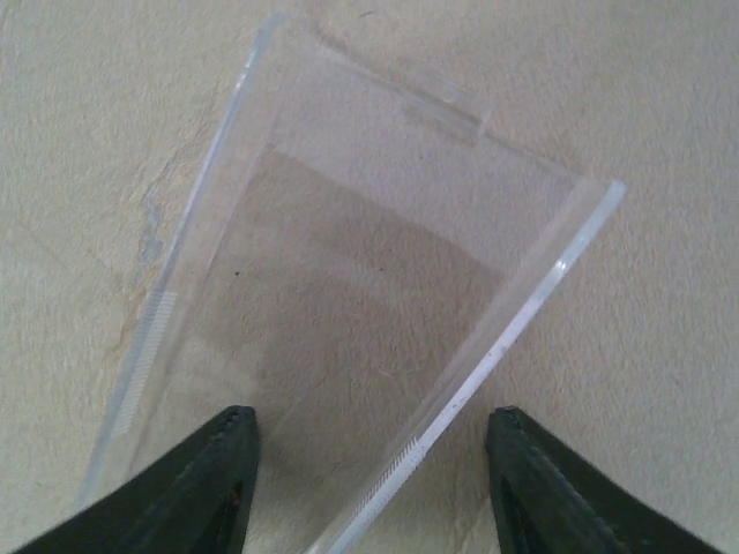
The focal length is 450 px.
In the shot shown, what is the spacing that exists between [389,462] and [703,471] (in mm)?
65

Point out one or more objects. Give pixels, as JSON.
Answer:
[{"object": "clear plastic box", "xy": [346, 289]}]

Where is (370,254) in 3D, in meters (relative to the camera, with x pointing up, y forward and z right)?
(0.005, 0.103, 0.000)

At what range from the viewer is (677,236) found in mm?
98

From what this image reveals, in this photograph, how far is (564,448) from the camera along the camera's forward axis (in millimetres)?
71

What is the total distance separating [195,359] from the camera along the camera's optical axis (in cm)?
10.4

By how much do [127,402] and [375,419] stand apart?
58 millimetres

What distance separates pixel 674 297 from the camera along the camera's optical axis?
97mm

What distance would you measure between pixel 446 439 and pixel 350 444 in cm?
2.1

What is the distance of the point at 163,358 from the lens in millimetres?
104

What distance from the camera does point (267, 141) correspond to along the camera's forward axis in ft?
0.353

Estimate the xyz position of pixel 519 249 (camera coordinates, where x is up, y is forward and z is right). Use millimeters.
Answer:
(6, 101, 33)

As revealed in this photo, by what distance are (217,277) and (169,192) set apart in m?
0.024

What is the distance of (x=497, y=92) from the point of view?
0.105m

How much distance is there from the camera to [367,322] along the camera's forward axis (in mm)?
101
